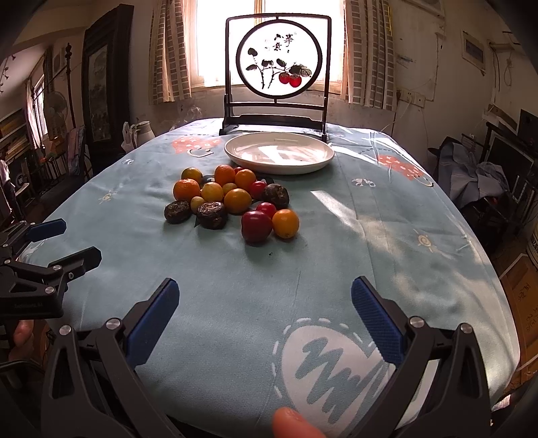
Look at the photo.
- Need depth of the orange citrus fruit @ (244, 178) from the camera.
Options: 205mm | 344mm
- 344mm
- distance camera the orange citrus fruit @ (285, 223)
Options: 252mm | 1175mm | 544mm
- 252mm
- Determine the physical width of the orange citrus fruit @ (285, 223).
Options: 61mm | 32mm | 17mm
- 32mm
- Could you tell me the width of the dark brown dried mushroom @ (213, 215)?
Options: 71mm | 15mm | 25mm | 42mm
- 42mm
